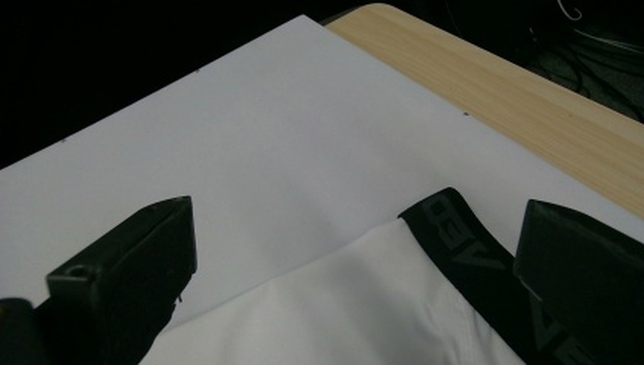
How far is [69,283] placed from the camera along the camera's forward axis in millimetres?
52

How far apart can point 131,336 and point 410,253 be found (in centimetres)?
14.5

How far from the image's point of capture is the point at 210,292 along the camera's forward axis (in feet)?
0.594

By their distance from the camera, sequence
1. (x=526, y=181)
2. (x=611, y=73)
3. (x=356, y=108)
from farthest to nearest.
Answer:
(x=611, y=73), (x=356, y=108), (x=526, y=181)

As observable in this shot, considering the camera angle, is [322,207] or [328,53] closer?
[322,207]

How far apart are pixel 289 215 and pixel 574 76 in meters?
1.383

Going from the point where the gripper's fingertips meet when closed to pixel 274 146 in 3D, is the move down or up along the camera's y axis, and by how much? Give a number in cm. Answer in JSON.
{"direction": "up", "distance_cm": 3.5}

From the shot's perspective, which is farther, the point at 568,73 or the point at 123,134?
the point at 568,73

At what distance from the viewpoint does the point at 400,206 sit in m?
0.198

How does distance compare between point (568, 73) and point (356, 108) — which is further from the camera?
point (568, 73)

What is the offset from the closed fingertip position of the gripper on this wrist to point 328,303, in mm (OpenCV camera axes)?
(-5, 54, 58)

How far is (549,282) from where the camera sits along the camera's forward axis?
7.8cm

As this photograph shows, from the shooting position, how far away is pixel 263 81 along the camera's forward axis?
28.2cm

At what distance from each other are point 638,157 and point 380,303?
20.8 cm

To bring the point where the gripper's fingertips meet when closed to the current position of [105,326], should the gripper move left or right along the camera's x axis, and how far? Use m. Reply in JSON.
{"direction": "left", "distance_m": 0.045}

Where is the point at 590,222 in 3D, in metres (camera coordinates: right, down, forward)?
(0.059, 0.009, 0.072)

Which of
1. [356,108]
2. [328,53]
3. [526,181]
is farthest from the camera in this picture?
[328,53]

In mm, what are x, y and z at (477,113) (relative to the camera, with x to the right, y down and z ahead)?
(125, -56, 261)

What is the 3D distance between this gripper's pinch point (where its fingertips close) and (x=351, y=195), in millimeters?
94

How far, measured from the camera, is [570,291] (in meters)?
0.072

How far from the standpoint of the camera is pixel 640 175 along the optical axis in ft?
0.700

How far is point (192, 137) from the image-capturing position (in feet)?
0.833

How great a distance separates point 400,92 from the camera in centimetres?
25.5

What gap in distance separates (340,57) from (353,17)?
0.103m

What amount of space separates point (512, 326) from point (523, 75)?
0.221 metres

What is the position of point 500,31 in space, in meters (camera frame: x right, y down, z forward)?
(0.613, -0.520, 1.117)

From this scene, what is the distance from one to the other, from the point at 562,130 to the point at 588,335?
8.83 inches
